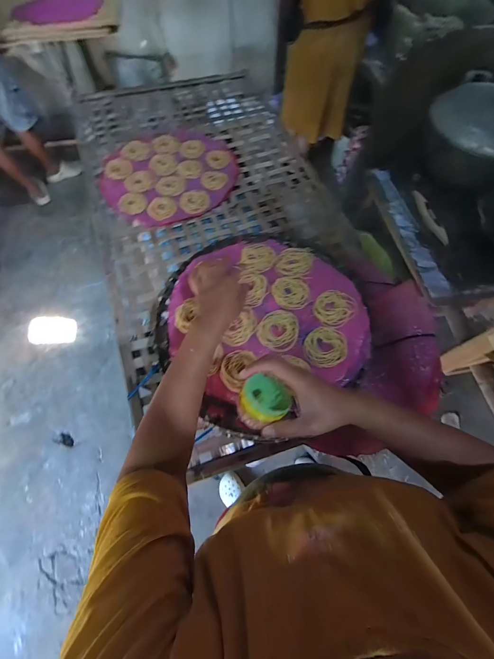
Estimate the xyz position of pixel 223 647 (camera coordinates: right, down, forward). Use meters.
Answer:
(-0.015, 0.200, 0.186)

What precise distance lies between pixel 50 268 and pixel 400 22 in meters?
2.221

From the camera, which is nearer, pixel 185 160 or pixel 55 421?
pixel 185 160

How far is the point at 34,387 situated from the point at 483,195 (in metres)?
2.156

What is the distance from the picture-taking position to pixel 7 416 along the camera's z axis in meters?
1.451

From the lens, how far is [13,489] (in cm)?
135.1

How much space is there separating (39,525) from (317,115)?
96.79 inches

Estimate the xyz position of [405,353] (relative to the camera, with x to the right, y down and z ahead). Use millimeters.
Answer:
(318, 49, 595)

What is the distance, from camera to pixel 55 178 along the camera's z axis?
209.9 cm

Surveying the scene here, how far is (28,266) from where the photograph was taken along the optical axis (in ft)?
6.029

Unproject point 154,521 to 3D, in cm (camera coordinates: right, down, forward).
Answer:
(-8.5, 17.6, 27.2)

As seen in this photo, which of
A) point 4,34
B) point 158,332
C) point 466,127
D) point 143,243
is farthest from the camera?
point 4,34

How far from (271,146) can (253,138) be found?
0.066m

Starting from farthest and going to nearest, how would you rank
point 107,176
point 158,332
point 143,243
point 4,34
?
point 4,34 > point 107,176 > point 143,243 > point 158,332

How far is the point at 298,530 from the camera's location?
0.288 m

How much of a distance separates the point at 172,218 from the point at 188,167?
19.2cm

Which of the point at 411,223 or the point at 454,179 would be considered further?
the point at 411,223

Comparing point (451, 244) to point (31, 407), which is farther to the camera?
point (31, 407)

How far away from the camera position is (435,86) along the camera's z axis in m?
1.316

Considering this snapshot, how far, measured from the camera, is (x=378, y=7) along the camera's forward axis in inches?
54.09

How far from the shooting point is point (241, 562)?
0.249m

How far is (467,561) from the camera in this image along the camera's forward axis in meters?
0.217

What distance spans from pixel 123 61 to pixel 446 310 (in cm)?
258.7
